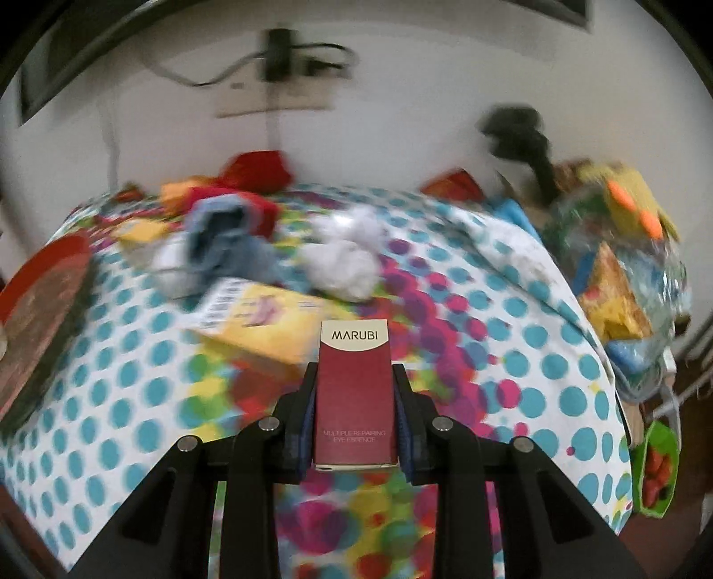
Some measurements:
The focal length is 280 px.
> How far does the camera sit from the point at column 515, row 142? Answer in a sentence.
The point at column 515, row 142 is at a depth of 0.252 m.
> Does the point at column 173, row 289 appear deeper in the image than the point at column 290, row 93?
No
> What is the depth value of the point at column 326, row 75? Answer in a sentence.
The camera sees the point at column 326, row 75 at a depth of 0.253 m.
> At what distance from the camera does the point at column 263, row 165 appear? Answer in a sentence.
The point at column 263, row 165 is at a depth of 0.315 m.
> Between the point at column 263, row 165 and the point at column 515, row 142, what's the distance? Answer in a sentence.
The point at column 263, row 165 and the point at column 515, row 142 are 0.324 m apart.
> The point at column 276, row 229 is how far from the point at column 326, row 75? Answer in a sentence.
The real-world distance between the point at column 326, row 75 and the point at column 276, row 229 is approximately 0.211 m.
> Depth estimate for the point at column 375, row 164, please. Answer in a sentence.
The point at column 375, row 164 sits 0.348 m from the camera.
